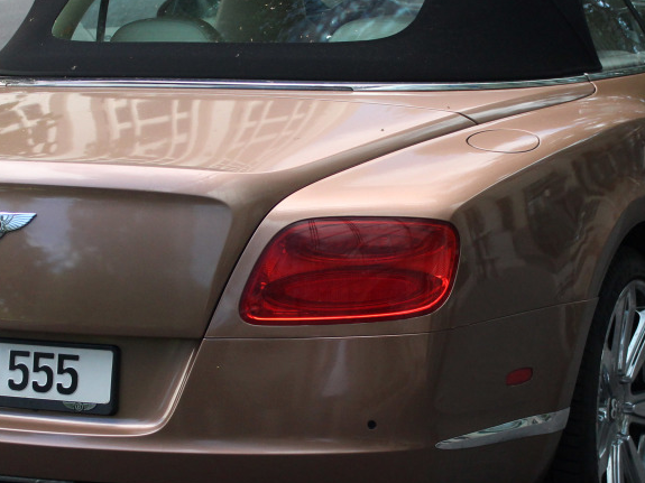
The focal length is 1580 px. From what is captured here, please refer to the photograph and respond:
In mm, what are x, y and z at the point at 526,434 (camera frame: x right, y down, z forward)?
(398, 377, 3097)

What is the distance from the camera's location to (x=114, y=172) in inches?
117

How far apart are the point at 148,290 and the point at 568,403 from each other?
0.91m

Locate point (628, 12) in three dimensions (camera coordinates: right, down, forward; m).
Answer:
(0.80, -0.60, 4.13)

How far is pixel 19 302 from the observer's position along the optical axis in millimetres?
2967

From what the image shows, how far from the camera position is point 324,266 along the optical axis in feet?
9.38

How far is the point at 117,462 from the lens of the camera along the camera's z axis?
292 centimetres

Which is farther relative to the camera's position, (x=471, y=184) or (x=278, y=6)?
(x=278, y=6)

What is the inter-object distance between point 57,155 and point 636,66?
1.60 metres

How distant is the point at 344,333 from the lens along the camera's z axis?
9.35 feet

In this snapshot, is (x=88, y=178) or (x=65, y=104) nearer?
(x=88, y=178)

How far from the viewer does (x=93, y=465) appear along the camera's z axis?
2.94 meters

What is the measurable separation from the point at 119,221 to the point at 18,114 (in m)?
0.69

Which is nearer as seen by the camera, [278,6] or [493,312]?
[493,312]

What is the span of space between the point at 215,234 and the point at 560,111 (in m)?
1.02

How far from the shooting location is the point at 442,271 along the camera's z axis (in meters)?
2.88

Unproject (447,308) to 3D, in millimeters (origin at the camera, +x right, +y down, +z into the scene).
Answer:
(226, 122, 2874)

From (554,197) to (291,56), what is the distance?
815mm

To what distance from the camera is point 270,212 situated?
288cm

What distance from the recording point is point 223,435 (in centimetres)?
289

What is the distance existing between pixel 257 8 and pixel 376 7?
0.32 m
